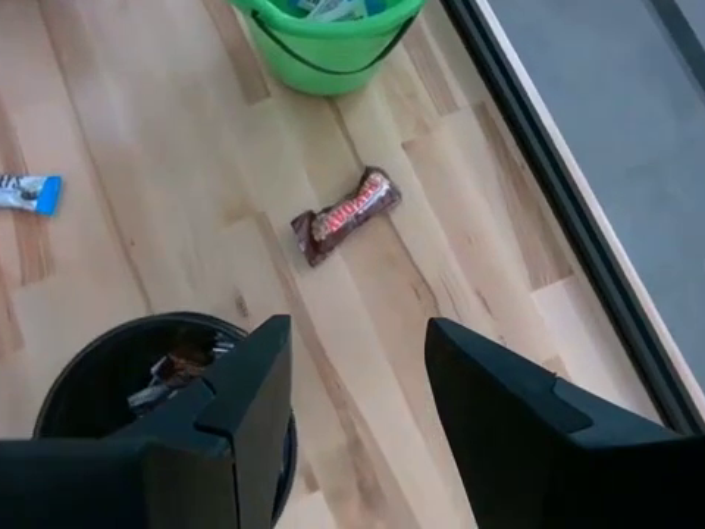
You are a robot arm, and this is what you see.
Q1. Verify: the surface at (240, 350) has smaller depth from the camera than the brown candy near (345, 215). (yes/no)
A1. yes

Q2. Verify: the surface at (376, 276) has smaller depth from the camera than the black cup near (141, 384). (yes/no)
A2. no

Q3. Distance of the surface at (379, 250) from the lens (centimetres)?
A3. 40.4 centimetres

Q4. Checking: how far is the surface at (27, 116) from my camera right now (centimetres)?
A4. 40.3 centimetres

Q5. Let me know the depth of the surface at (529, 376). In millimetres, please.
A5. 76 millimetres

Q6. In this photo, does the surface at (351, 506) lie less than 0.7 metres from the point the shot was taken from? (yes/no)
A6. yes

